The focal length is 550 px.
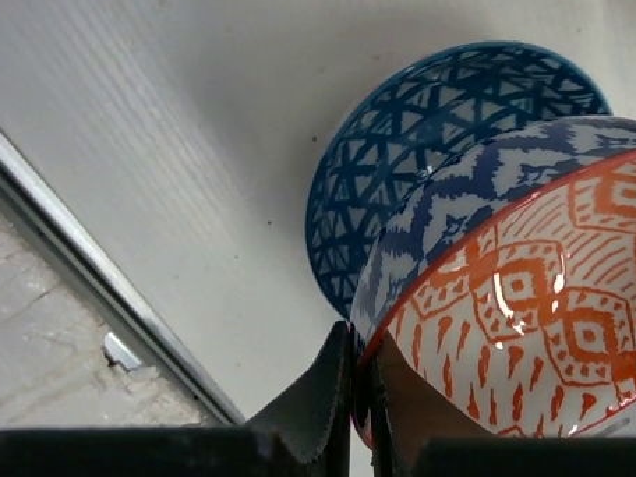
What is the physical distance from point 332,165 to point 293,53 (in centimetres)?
5.7

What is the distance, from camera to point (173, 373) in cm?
26.2

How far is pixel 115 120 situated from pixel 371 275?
12.8cm

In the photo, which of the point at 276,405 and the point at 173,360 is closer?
the point at 276,405

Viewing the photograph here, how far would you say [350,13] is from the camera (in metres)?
0.201

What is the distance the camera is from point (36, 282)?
224 millimetres

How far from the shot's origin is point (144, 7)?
190mm

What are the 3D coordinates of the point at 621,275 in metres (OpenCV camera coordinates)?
(0.096, 0.012, 0.166)

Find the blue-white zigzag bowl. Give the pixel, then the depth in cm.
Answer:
(413,141), 17.4 cm

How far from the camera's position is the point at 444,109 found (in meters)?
0.174

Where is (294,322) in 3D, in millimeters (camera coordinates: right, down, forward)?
(-11, 41, 266)

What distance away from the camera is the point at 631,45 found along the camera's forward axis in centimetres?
22.7

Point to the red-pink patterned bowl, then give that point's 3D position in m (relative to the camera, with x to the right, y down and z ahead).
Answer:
(596, 293), at (0.090, 0.018, 0.170)

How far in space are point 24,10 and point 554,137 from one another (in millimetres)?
169

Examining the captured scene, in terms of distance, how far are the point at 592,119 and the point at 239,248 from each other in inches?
6.25

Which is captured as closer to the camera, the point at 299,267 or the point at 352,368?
the point at 352,368

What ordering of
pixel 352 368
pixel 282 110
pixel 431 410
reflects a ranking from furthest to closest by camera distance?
1. pixel 282 110
2. pixel 352 368
3. pixel 431 410

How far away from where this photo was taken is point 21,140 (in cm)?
20.4

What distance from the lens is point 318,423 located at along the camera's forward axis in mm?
80
